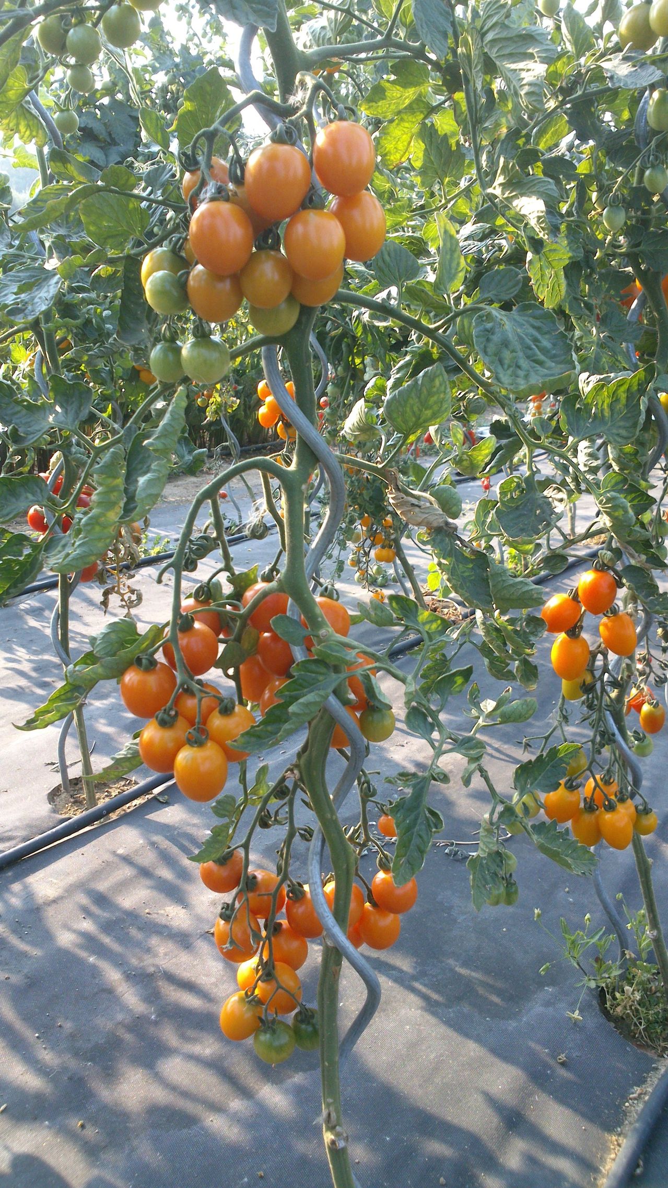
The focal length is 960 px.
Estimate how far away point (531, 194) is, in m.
0.565
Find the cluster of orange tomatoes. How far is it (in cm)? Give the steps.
Pixel: (288, 947)
Edges: (221, 1028), (378, 871)
Size in the image = √((378 − 221)² + (1028 − 871)²) = 222 px
True size ≈ 16.0 cm
Depth = focal length × true size ÷ size in the image = 960 × 16.0 ÷ 222 = 69.2 cm
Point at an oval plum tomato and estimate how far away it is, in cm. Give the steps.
Pixel: (277, 180)
Edges: (271, 221), (281, 144)
Size in the image = √((281 − 271)² + (221 − 144)²) = 78 px
True size ≈ 3.6 cm
Depth = focal length × true size ÷ size in the image = 960 × 3.6 ÷ 78 = 44.3 cm
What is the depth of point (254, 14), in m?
0.443
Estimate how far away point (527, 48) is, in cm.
56.6
